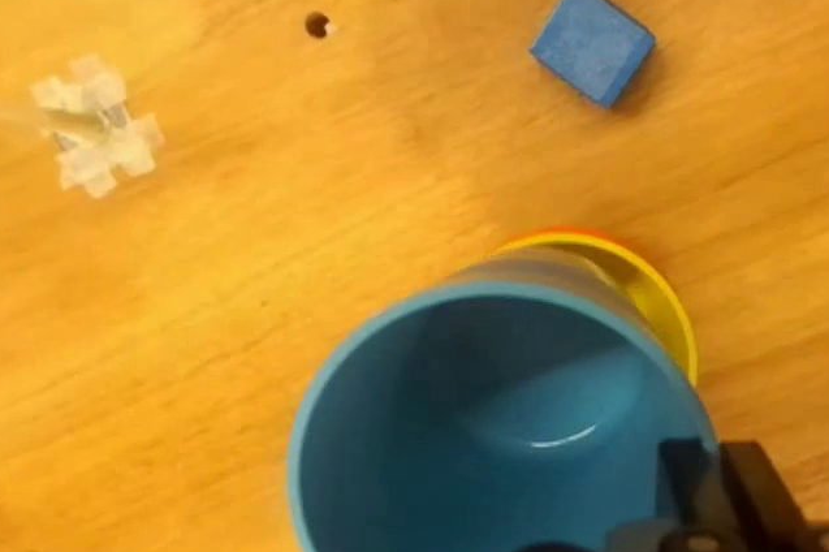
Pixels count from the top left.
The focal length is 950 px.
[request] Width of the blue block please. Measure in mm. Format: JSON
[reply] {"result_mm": 34}
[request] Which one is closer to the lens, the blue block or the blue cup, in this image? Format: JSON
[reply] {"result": "blue cup"}
